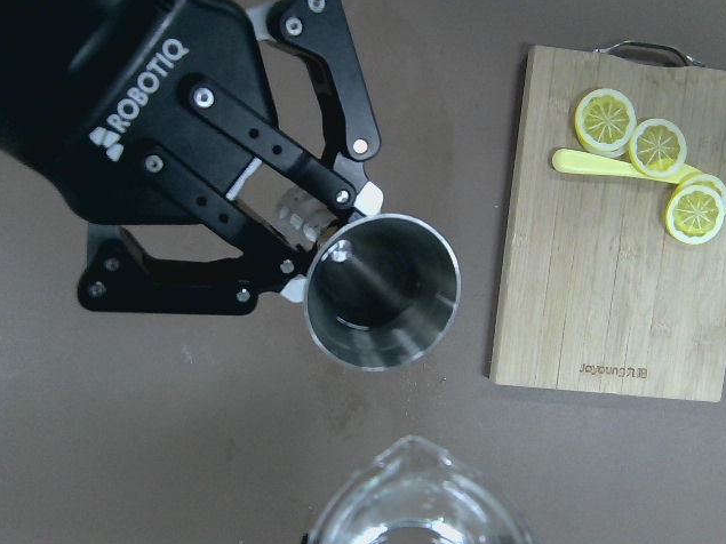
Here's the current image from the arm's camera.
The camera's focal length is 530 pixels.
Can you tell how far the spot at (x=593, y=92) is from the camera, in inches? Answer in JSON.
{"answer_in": 19.5}
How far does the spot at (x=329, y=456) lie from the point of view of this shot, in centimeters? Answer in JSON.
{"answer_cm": 53.3}
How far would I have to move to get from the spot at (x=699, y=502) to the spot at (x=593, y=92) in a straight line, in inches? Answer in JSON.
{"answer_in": 17.5}
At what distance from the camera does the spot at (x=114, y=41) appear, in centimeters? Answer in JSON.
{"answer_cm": 14.3}
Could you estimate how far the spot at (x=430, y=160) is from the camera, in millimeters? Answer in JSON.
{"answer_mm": 516}
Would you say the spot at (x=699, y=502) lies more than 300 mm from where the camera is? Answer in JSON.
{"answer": true}
